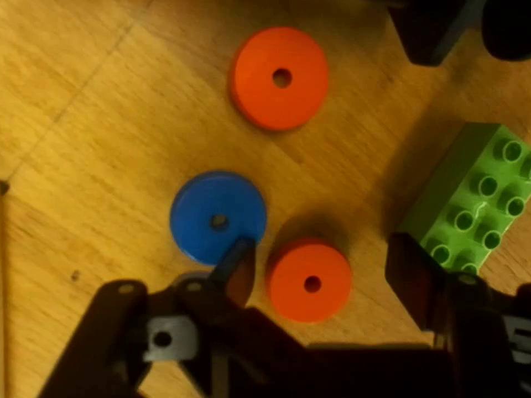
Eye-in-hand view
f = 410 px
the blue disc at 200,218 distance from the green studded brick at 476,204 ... 4 inches
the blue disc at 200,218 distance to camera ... 6 inches
